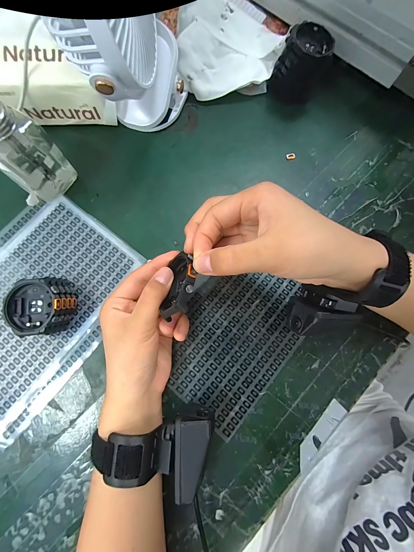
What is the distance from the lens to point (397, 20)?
255mm

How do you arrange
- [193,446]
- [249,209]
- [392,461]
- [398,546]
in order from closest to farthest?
[249,209] < [193,446] < [398,546] < [392,461]

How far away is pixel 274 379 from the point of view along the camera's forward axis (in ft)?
0.811

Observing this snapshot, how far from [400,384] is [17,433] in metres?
1.210

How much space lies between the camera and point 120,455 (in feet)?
0.585

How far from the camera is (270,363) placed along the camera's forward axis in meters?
0.251

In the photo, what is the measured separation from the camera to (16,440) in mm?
233

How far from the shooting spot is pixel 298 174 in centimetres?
30.4

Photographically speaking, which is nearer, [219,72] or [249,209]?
[249,209]

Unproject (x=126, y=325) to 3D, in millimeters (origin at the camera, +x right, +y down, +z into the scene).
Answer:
(-64, 40, 191)

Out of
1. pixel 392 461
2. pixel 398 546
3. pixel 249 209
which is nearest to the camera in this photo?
pixel 249 209

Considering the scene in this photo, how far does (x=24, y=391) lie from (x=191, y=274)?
21.9 centimetres

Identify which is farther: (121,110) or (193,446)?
(121,110)

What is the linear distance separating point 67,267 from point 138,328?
0.464 ft

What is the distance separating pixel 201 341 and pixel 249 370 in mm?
59

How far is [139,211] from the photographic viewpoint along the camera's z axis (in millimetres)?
293

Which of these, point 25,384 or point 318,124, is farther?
point 318,124

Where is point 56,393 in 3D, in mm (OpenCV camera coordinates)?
(-154, 120, 245)

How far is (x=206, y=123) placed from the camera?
0.324 m

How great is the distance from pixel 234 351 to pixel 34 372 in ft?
0.675

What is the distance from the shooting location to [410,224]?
0.935ft

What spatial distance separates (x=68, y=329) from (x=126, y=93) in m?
0.242

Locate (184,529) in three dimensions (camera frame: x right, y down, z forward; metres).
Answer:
(-0.020, 0.233, 0.219)
